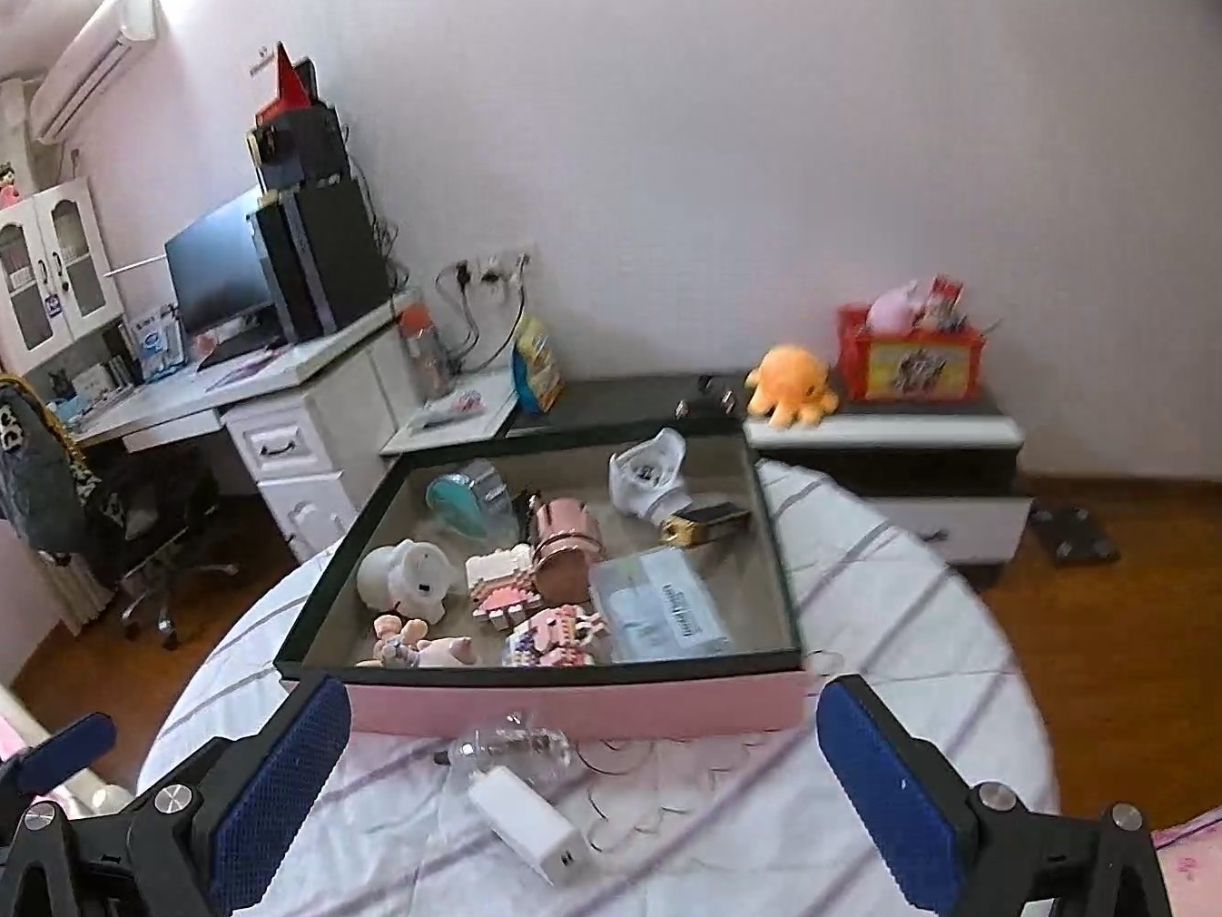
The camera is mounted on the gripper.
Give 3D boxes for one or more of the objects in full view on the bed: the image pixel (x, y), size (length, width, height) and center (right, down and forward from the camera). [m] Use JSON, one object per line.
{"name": "white power adapter", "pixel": [537, 833], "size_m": [0.053, 0.024, 0.034], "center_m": [-0.034, 0.157, 0.199]}

